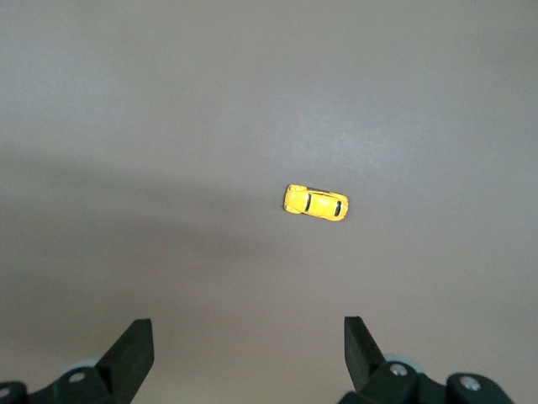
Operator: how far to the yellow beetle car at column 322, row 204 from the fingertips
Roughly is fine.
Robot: The yellow beetle car at column 322, row 204 is 37cm away.
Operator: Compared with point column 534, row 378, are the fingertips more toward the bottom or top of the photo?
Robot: The fingertips are closer to the top edge than point column 534, row 378.
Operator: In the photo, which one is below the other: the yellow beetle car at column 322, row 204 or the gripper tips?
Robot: The gripper tips appear below the yellow beetle car at column 322, row 204 in the photo.
